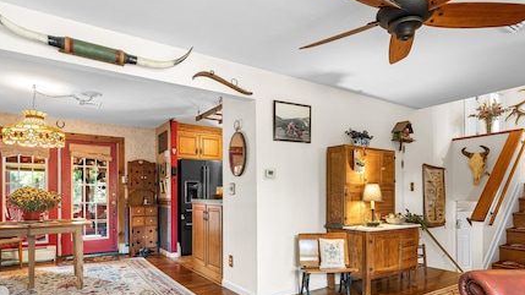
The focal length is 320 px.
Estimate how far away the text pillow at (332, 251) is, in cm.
346.1
